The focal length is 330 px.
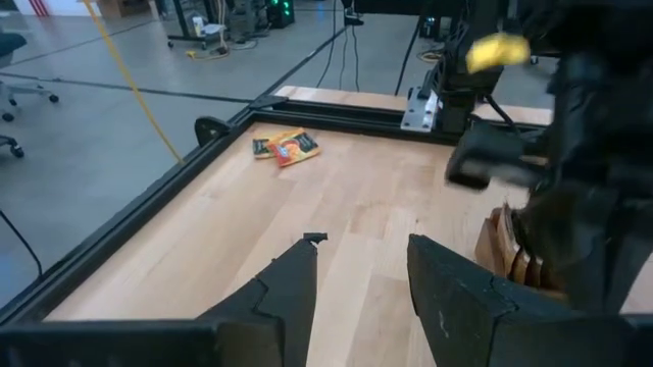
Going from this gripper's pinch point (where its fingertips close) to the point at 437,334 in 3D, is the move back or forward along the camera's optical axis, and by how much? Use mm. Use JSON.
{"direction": "back", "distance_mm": 27}

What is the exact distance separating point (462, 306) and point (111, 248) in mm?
431

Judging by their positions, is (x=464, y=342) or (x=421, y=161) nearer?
(x=464, y=342)

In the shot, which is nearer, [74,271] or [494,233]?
[494,233]

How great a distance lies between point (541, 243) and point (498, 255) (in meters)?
0.092

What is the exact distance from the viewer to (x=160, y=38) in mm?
4504

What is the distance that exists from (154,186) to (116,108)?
2898 mm

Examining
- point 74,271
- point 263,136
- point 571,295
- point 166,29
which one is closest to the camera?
point 571,295

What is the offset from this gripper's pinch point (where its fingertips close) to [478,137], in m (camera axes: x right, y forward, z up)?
(0.081, 0.093, 0.050)

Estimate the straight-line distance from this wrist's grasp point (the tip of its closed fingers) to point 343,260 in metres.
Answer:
0.263

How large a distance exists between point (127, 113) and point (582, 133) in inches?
124.90

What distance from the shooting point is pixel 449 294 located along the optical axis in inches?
2.96

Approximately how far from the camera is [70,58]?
13.145 feet

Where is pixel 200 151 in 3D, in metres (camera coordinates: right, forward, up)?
(-0.208, 0.533, 0.057)

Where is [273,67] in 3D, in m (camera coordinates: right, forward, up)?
(-0.567, 3.381, 1.221)

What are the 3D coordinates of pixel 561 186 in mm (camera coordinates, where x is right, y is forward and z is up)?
(134, 189, 0)

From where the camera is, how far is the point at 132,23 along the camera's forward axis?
5055 millimetres

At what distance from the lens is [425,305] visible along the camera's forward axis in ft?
0.293

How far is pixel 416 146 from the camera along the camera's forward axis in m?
0.541

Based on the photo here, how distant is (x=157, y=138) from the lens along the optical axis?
236.6 cm

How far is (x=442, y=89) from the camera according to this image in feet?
1.660

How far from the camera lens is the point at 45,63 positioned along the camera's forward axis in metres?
3.908

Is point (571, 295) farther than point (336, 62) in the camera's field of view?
No

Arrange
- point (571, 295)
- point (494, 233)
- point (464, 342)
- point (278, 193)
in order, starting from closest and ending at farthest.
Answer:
point (464, 342), point (571, 295), point (494, 233), point (278, 193)

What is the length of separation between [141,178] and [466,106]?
6.519ft

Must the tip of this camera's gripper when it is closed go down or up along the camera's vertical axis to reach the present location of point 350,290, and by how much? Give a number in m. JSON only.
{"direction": "down", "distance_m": 0.086}

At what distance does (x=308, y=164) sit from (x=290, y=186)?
57 millimetres
